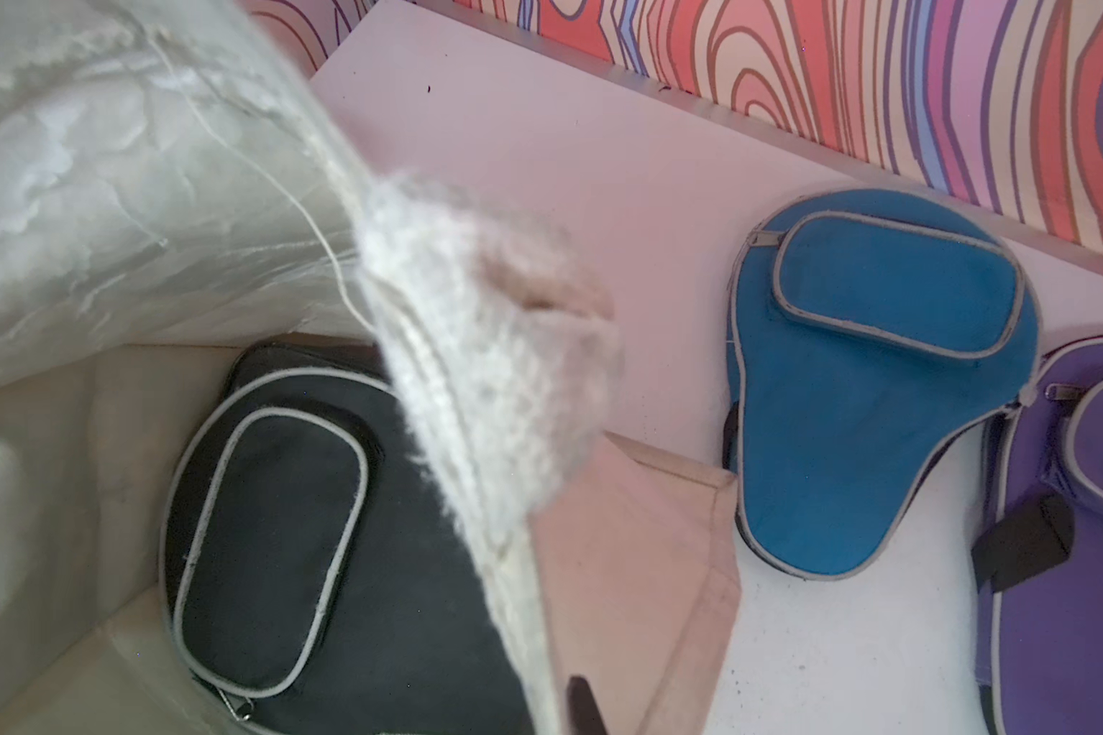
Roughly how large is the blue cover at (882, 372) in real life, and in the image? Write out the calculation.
Actual size ≈ 26.0 cm
Endpoints: (882, 547), (884, 188)
Size in pixels = √((884 − 882)² + (547 − 188)²) = 359 px
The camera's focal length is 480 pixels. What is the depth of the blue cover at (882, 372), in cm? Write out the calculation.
Depth = focal length × actual size ÷ size in pixels = 480 × 26.0 ÷ 359 = 34.8 cm
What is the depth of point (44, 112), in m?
0.10
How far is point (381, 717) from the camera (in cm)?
25.3
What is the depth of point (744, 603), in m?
0.33
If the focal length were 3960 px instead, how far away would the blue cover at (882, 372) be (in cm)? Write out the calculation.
Depth = focal length × actual size ÷ size in pixels = 3960 × 26.0 ÷ 359 = 286.8 cm
